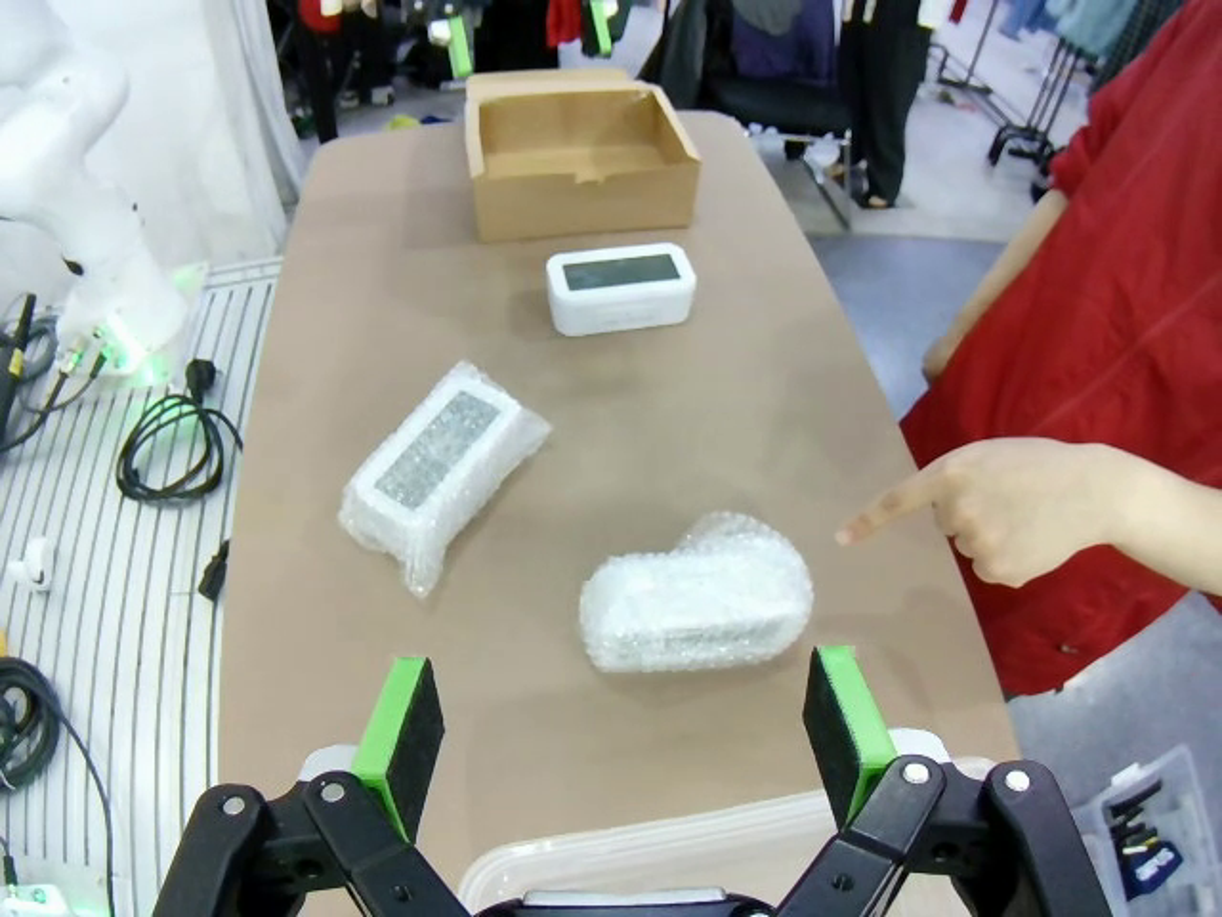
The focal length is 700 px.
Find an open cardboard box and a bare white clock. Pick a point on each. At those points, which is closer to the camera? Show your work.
Open cardboard box: at (577, 151), depth ≈ 82.7 cm
Bare white clock: at (621, 287), depth ≈ 62.7 cm
Depths: 62.7 < 82.7
Closer: bare white clock
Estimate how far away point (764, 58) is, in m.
2.091
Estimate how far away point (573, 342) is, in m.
0.647
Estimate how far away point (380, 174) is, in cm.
79.5
